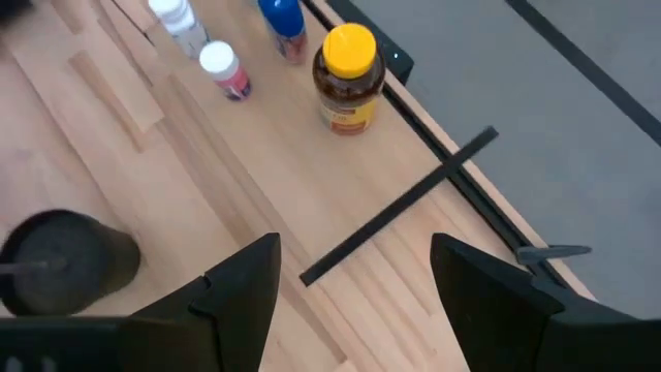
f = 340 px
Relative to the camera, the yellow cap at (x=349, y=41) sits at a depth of 299 millimetres.
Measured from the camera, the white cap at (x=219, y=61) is 365 millimetres away.
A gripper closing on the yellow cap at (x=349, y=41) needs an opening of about 48 millimetres.
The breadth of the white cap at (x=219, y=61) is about 43 millimetres.
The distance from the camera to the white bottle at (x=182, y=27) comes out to 394 millimetres.
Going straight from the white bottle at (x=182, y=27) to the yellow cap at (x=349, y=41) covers 222 millimetres.
